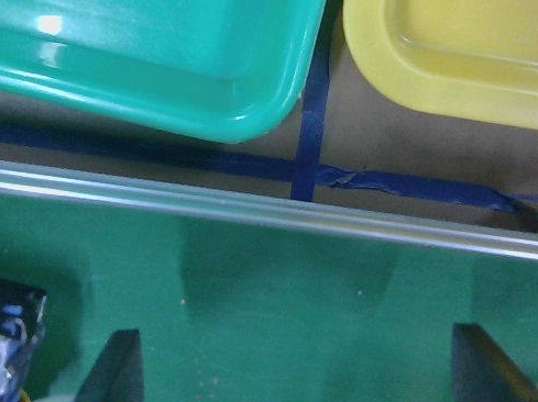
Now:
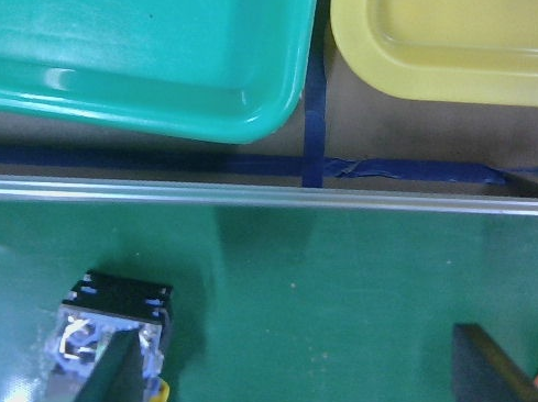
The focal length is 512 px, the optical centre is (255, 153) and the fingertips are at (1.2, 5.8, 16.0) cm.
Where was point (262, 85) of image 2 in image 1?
[257, 78]
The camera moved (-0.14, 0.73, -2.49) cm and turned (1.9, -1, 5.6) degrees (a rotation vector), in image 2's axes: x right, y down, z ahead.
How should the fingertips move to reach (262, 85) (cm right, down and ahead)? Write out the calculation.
Same point in image 1: (257, 78)
Lens distortion: small
With the camera's turn undone = (257, 78) rotated by (-1.9, 1, -5.6) degrees = (259, 95)
Shift in y = 95 - 85 = 10 px
Pixels from centre = 95 - 153 = -58 px
Depth = (focal length × move down - pixels from centre × move ahead) / shift = (512 × 0.73 - (-58) × (-2.49)) / 10 = (373.76 - 144.42) / 10 = 229.34 / 10 = 22.9 cm
Right of the camera = (x - centre x) × depth / focal length = (262 - 255) × 22.9 / 512 = 0.3 cm
Down from the camera = (y - centre y) × depth / focal length = (85 - 153) × 22.9 / 512 = -3.0 cm
From the fingertips = (right, down, depth) - fingertips = (0.3, -3.0, 22.9) - (1.2, 5.8, 16.0) = (-0.9, -8.8, 6.9) cm
Is that point where the fingertips would close? no
